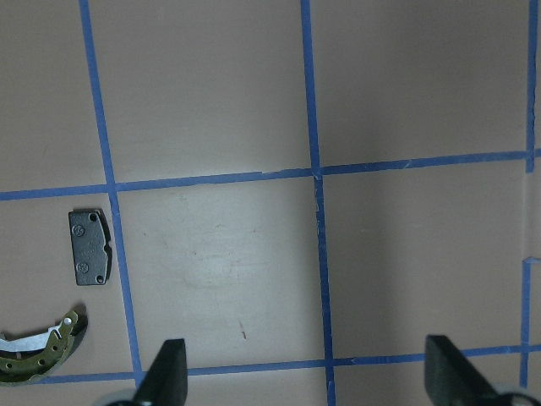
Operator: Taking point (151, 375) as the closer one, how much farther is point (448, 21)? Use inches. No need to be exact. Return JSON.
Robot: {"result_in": 12}
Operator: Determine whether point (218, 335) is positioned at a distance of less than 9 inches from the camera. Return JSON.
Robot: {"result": false}
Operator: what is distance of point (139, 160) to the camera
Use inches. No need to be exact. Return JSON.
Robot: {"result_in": 18}
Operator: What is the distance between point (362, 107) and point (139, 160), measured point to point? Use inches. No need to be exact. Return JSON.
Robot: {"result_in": 10}
